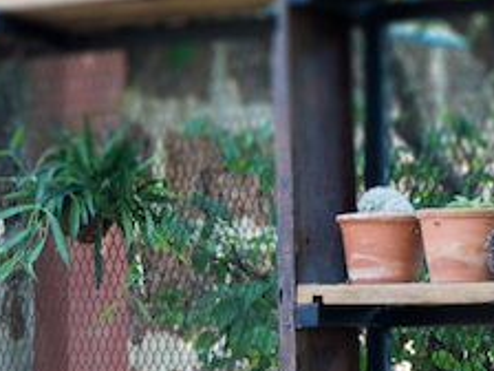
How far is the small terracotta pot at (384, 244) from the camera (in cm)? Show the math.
Edges: (342, 248), (422, 248)
Physical span: about 14.6 cm
Apparent span = 422 - 342 = 80 px
Focal length: about 2110 px
Distance = focal length * physical span / apparent span = 2110 * 14.6 / 80 = 385.1 cm
